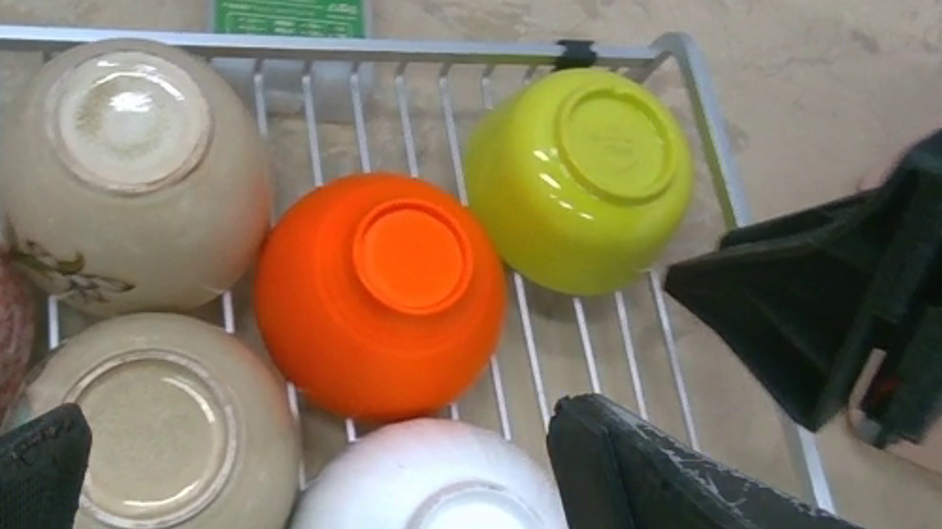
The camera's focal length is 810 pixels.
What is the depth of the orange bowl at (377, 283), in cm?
33.0
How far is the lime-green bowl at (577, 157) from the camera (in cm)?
36.5
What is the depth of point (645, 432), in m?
0.119
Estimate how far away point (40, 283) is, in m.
0.319
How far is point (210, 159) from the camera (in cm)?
29.4
